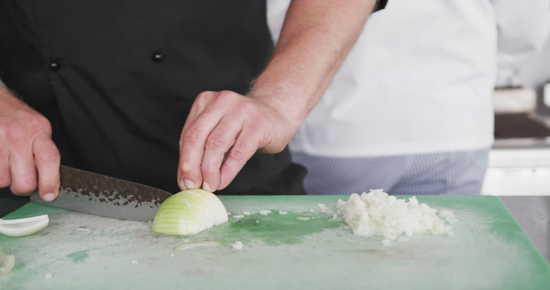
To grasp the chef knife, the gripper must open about 4.7 centimetres.
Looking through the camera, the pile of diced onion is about 92.9 centimetres away.
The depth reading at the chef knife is 105.4 centimetres.
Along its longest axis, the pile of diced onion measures 12.7 centimetres.
